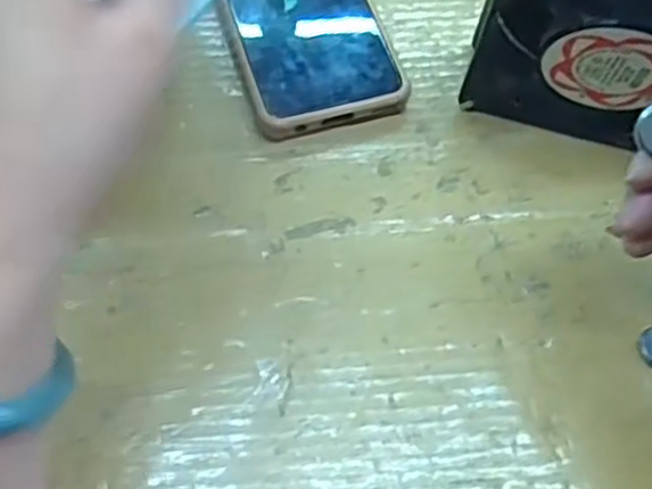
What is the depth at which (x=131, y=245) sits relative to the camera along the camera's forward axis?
14.65 inches

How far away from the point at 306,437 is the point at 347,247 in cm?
9.0

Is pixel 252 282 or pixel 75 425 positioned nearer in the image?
pixel 75 425

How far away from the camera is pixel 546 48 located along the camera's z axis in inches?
14.14

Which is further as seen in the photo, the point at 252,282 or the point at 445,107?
the point at 445,107

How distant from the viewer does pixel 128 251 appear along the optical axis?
37.0cm

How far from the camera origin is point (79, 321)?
353 mm

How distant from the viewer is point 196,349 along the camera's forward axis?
355mm

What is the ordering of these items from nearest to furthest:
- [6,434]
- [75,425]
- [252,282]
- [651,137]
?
[6,434], [651,137], [75,425], [252,282]

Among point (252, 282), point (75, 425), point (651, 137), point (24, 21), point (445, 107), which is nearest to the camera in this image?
point (24, 21)

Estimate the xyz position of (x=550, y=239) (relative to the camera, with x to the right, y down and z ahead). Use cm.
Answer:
(10.5, -0.3, 38.7)

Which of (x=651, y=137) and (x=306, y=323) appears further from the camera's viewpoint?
(x=306, y=323)

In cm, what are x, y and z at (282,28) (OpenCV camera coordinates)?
(-2.2, -11.2, 41.6)

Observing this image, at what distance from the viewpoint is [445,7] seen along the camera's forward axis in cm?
44.8

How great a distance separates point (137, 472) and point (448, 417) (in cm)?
13.0

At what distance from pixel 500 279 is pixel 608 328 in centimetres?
5.2

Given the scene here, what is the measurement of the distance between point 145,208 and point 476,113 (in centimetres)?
17.3

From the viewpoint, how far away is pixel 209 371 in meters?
0.35

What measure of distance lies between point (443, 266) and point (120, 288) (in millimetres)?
147

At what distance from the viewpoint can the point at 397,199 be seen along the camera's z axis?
391 millimetres

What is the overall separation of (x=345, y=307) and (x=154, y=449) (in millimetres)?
102

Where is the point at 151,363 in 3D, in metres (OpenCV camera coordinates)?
(-0.075, 0.051, 0.350)

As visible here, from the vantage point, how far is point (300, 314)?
1.195 ft
